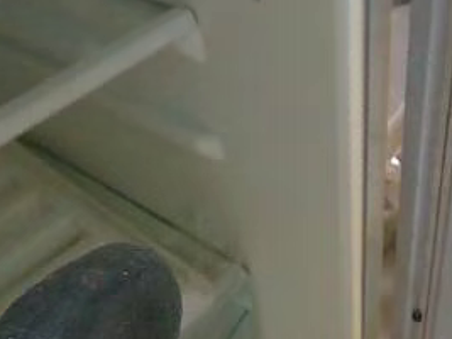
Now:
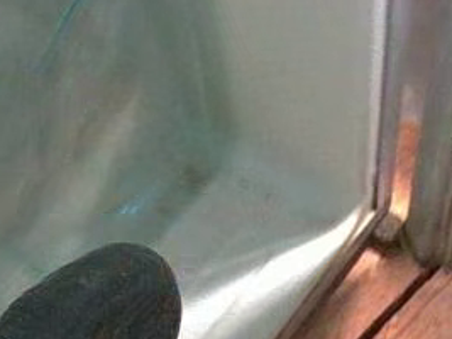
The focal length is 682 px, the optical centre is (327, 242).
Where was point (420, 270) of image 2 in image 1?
out of view
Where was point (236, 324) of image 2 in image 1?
out of view
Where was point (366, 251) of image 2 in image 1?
out of view
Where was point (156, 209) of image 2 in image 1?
out of view
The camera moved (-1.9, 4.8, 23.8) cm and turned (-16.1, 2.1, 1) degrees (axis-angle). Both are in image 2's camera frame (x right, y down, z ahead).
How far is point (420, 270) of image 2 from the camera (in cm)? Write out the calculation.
Match in image 1: out of view, so can't triangulate
Depth ≈ 42.1 cm
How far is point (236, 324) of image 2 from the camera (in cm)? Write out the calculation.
Match in image 1: out of view, so can't triangulate
Depth ≈ 34.8 cm
